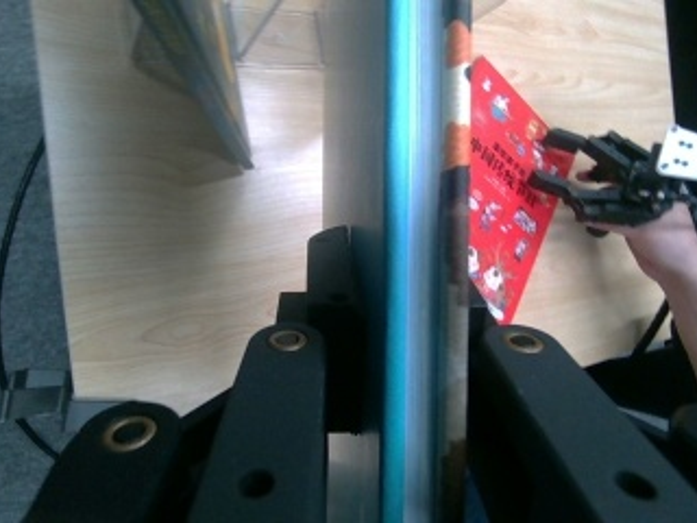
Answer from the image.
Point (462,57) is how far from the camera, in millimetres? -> Looks like 65 millimetres.
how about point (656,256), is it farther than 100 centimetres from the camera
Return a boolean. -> False
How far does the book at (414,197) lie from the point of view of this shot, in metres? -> Its depth is about 0.066 metres.
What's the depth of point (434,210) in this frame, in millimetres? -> Roughly 66 millimetres.
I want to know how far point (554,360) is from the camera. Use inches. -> Its depth is about 2.8 inches.
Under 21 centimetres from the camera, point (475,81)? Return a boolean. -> False
